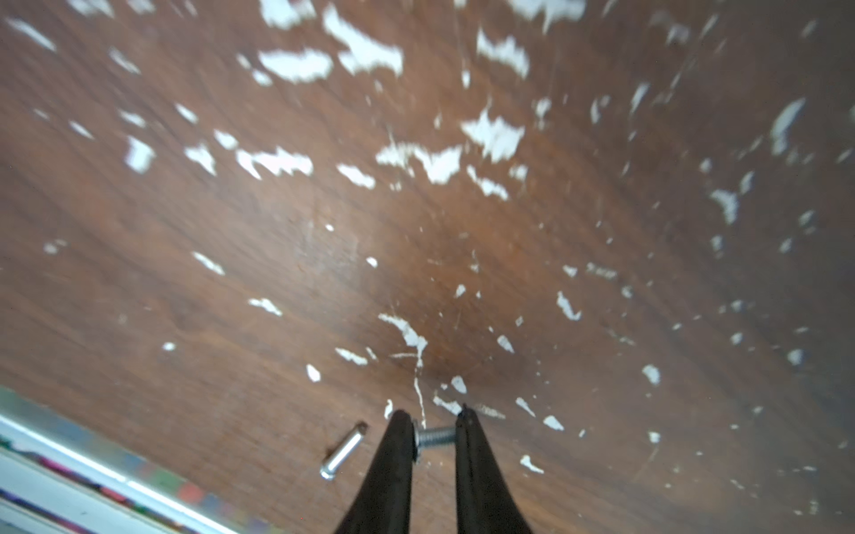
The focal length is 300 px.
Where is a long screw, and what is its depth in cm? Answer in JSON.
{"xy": [344, 451], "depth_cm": 11.5}
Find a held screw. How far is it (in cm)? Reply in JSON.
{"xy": [434, 436], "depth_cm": 11.3}
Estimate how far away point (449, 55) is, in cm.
7.9
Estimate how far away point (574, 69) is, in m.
0.08
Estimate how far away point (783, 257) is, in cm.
9.2
